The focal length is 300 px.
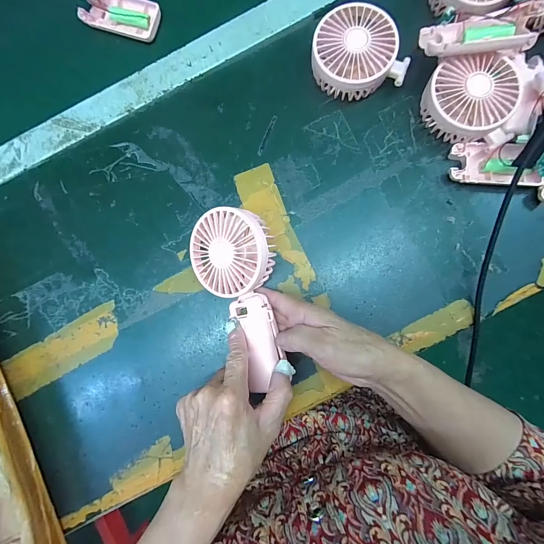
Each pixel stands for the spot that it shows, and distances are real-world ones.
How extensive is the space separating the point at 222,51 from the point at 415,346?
1.328 ft

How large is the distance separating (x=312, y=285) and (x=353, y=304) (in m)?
0.05

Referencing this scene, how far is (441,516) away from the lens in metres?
0.20

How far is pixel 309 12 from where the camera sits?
35.1cm

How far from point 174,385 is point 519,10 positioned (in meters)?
0.53

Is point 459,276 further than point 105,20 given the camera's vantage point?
No

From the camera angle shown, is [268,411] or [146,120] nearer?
[268,411]

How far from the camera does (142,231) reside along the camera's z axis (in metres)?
0.35

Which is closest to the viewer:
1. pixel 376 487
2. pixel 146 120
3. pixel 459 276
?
pixel 376 487

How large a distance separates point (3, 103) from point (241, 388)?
635mm

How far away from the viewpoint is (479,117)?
0.971ft

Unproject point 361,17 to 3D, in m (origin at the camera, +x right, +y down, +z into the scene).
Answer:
(0.093, -0.264, 0.309)

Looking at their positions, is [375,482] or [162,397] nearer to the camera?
[375,482]

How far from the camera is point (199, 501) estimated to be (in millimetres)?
225

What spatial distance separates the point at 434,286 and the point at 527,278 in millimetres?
99

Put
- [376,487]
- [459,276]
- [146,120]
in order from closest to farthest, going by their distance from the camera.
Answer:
[376,487]
[459,276]
[146,120]

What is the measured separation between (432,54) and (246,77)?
0.20 meters

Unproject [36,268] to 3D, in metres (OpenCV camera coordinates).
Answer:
(-0.279, -0.004, 0.353)

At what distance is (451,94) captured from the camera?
0.988 ft

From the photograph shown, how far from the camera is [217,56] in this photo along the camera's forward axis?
1.165 feet

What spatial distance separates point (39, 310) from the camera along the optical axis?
0.35 meters

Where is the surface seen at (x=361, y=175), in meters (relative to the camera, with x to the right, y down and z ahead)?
(0.102, -0.110, 0.341)

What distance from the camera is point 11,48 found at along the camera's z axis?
0.51 m
